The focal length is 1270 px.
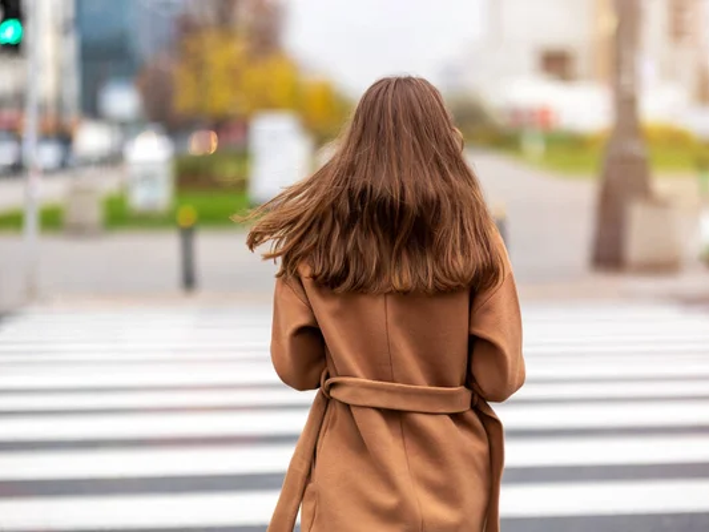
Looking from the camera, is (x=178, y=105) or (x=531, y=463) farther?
(x=178, y=105)

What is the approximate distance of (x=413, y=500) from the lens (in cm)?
272

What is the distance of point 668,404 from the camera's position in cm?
790

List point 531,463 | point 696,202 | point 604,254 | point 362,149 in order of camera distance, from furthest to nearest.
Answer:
1. point 696,202
2. point 604,254
3. point 531,463
4. point 362,149

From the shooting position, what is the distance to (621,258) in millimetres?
14920

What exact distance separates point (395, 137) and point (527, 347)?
25.1 feet

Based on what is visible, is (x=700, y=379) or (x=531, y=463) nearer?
(x=531, y=463)

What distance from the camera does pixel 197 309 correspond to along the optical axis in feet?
42.6

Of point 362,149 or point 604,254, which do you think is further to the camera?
point 604,254

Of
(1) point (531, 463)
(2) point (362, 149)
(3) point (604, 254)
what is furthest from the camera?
(3) point (604, 254)

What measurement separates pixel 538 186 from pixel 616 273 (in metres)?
22.8

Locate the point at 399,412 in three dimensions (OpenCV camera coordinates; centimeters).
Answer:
(10, 32, 281)

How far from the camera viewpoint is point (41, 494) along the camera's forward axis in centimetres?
596

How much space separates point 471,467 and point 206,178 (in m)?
31.9

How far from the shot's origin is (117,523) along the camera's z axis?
214 inches

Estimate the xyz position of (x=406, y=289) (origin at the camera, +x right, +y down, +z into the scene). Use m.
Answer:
(0.11, 0.05, 2.72)

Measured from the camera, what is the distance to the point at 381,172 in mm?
2761

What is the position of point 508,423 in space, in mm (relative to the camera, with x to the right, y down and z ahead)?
(896, 916, 7393)

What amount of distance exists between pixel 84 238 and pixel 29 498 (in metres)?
15.7

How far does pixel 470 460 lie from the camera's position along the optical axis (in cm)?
283

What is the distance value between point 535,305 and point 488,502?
10181 millimetres

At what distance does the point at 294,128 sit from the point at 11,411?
67.2 feet

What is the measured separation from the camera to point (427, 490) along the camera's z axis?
9.11ft
